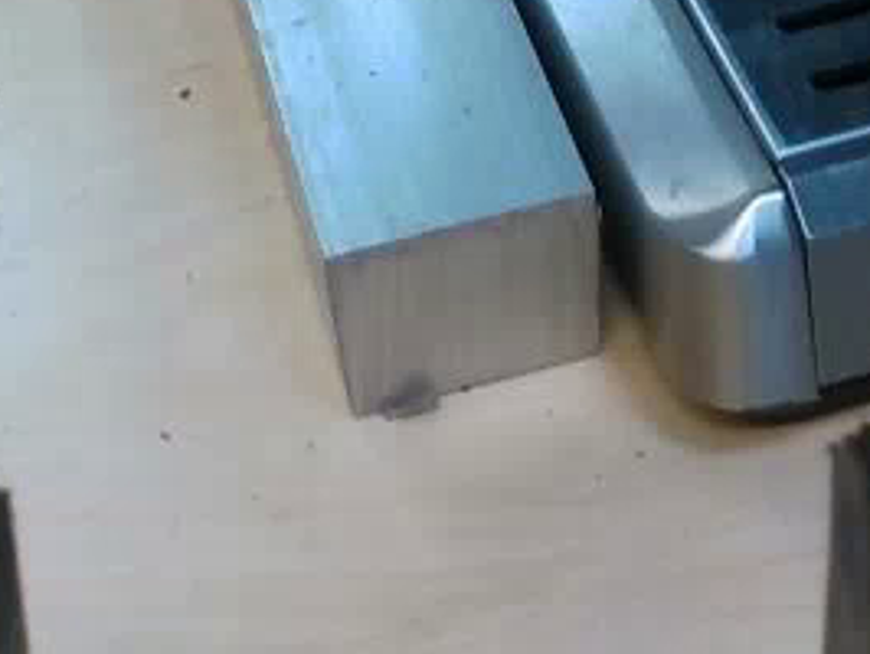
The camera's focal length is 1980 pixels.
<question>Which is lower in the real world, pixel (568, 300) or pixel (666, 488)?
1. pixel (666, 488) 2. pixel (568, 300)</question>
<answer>1</answer>
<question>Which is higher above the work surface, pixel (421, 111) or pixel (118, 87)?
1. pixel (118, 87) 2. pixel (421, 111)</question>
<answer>2</answer>
